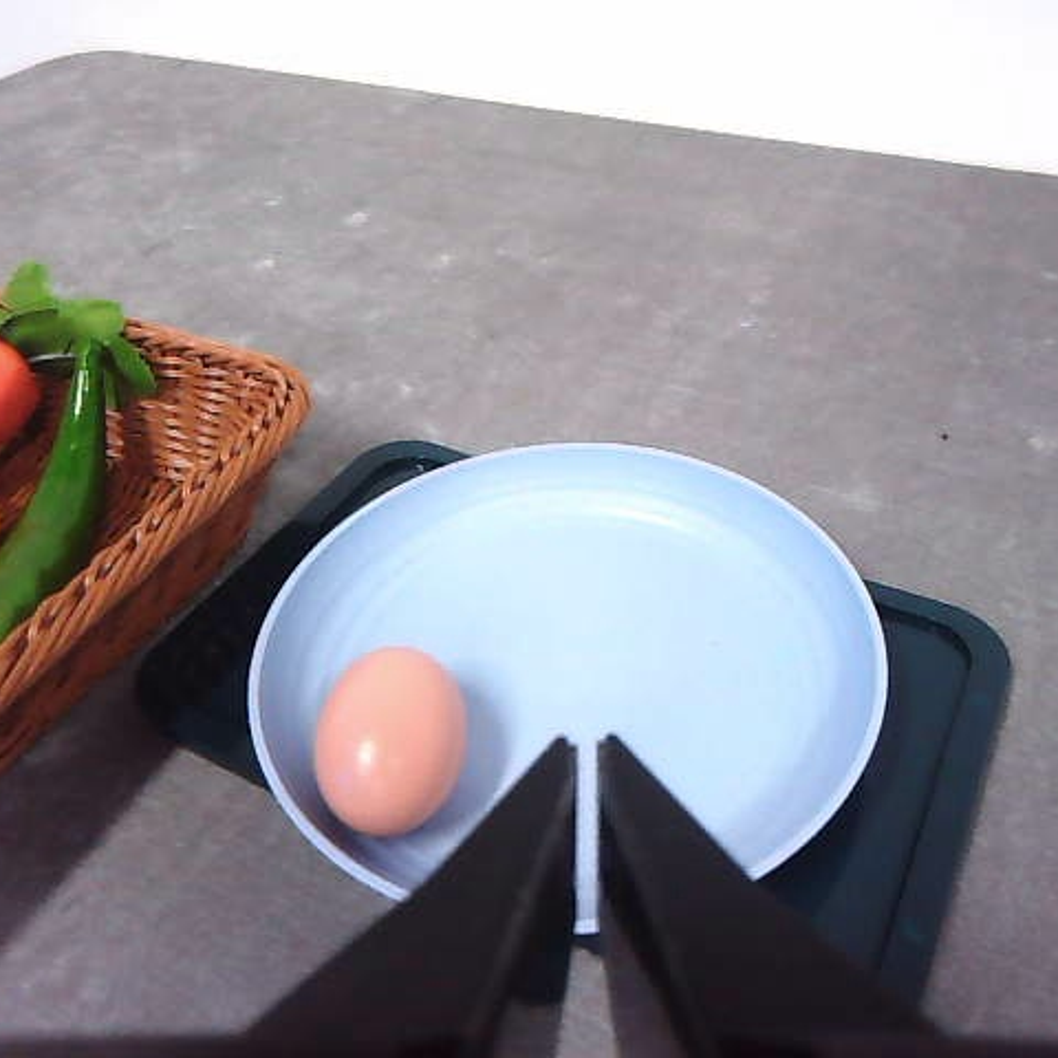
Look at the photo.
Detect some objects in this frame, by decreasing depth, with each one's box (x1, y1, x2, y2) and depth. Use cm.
light blue plate: [249, 443, 886, 932], 35.5 cm
black tray: [137, 441, 1010, 1001], 28.3 cm
pink egg: [313, 646, 465, 835], 27.3 cm

